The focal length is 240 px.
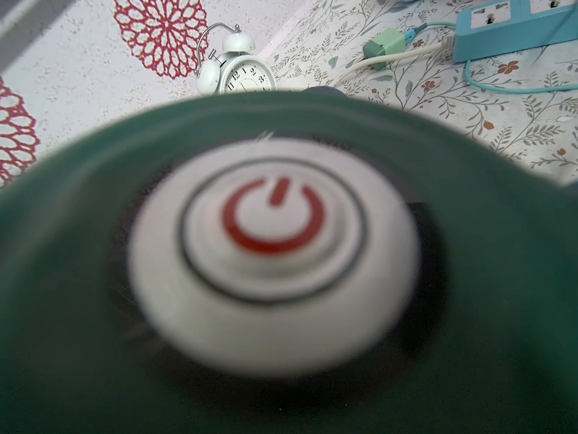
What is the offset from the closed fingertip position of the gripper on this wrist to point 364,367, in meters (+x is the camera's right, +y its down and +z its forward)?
(0.034, 0.009, 0.007)

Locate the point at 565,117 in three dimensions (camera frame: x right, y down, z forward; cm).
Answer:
(24.7, -8.3, 22.2)

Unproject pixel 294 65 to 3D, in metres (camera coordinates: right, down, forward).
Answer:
(0.010, -0.279, 0.475)

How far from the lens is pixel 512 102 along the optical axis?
0.249 metres

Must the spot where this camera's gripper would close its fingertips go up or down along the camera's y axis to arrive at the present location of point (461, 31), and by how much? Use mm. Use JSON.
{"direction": "up", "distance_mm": 247}

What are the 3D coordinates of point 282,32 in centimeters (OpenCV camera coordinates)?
(-1.6, -41.0, 57.1)

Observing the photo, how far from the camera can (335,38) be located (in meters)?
0.451

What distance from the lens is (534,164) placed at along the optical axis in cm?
21.6

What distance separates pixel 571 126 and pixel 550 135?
1.5 cm

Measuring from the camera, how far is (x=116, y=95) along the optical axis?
43.8 cm

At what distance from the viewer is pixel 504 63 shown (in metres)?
0.273

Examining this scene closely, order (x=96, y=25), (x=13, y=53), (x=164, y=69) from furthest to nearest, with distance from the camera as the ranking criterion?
(x=164, y=69)
(x=96, y=25)
(x=13, y=53)

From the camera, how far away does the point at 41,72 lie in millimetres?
367

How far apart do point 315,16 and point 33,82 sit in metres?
0.526

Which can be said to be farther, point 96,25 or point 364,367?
point 96,25

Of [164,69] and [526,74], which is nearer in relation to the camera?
[526,74]

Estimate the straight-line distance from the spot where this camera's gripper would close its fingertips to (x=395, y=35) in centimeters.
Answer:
41.3

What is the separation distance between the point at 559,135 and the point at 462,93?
0.099 m

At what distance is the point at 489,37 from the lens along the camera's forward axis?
27.0 centimetres

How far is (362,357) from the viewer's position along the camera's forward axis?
0.107m

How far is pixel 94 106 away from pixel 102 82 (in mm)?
42

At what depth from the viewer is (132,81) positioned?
1.456 feet

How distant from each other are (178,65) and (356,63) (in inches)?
13.55

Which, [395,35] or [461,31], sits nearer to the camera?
[461,31]

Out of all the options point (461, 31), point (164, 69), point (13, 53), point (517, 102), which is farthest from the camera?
point (164, 69)

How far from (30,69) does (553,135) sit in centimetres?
66.1

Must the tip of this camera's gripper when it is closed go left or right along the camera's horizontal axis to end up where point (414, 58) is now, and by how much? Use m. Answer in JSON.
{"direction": "right", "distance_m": 0.176}
